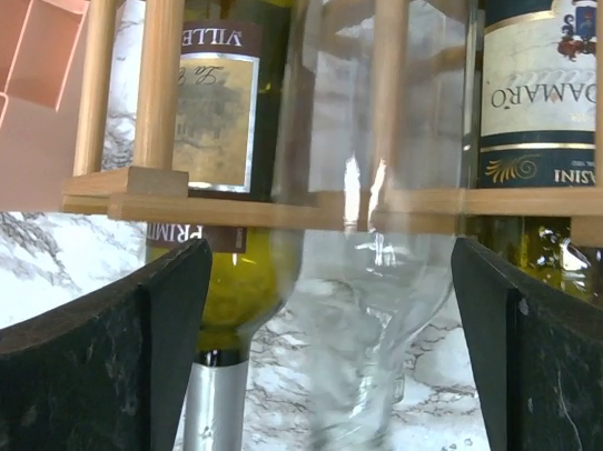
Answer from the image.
Query: If the image were flipped top to bottom before planning, on which side, right or left, would the bottle at [535, 106] appear?
(A) right
(B) left
Result: (A)
Query: If I rotate the picture 270 degrees clockwise, is the gripper above or below the bottle at [535, 106]?
(A) above
(B) below
Result: (B)
